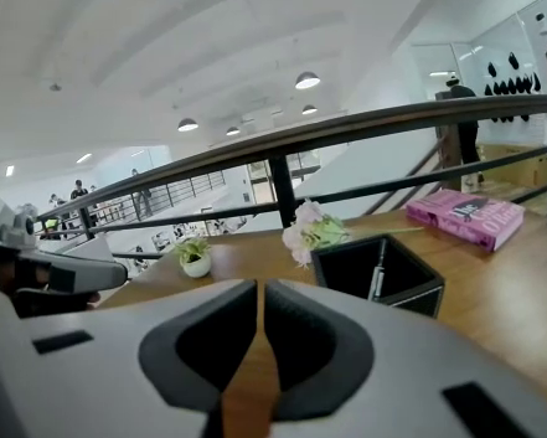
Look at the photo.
(1) Of the point at <128, 82> and the point at <416, 68>, which sits deeper in the scene?
Solution: The point at <128, 82>, I'd say.
(2) Guess how far the point at <417, 216> is from the lens. I need it in m.
Solution: Looks like 0.39 meters.
(3) Looking at this photo, what's the depth of the point at <371, 32>, in m?
Solution: 1.94 meters, roughly.
